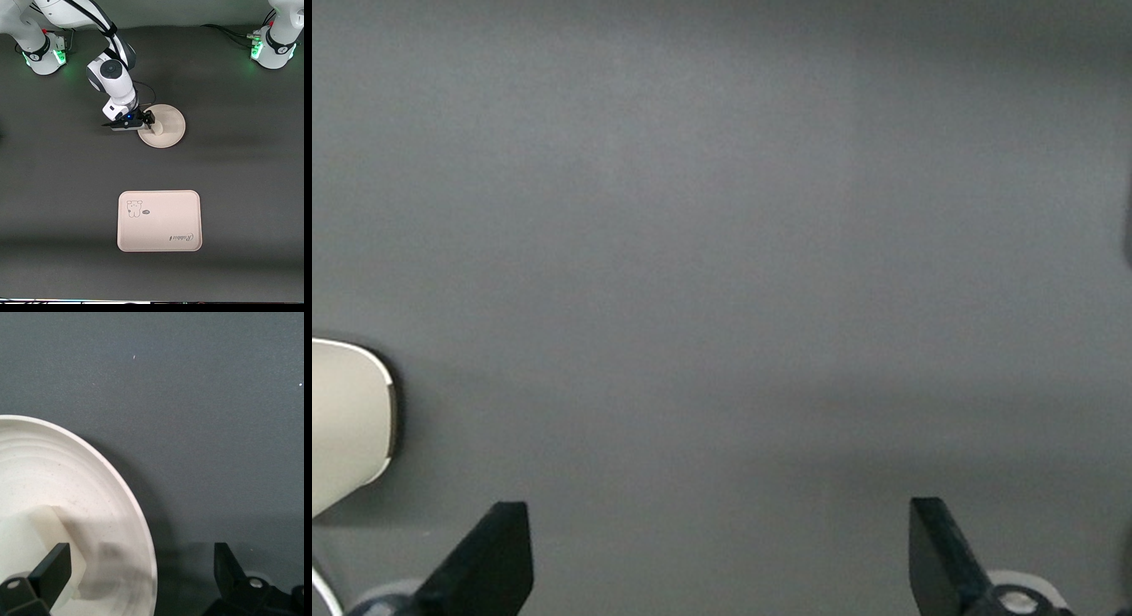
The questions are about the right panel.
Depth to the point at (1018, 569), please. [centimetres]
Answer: 61.5 cm
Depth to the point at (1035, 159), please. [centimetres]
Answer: 56.3 cm
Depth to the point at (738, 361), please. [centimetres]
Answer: 60.3 cm
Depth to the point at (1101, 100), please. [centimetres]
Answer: 55.3 cm
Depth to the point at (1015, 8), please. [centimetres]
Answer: 54.7 cm
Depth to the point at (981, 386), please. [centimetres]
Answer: 59.3 cm
